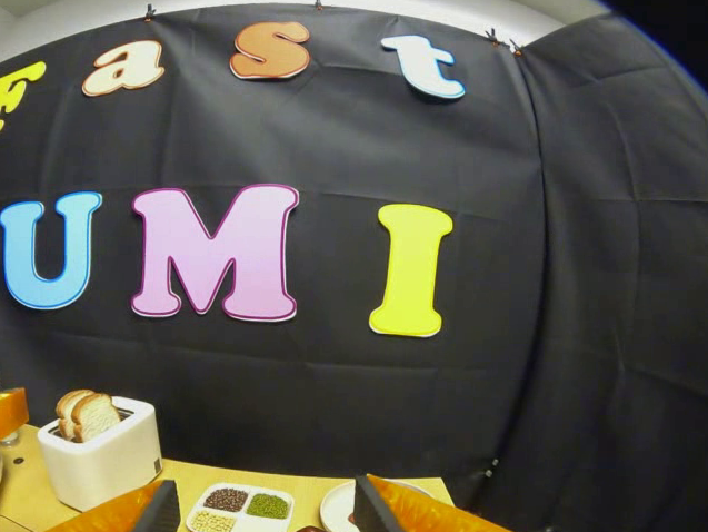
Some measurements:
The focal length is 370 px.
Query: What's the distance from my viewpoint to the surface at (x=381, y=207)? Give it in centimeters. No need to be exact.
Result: about 72 centimeters
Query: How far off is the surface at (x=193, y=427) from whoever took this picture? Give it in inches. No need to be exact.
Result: about 25 inches
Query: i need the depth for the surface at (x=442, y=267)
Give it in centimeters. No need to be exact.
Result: about 73 centimeters
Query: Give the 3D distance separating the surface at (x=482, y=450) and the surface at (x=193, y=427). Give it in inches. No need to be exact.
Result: about 27 inches
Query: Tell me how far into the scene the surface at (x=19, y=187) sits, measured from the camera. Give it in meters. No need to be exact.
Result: about 0.60 meters
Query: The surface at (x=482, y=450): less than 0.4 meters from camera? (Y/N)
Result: N
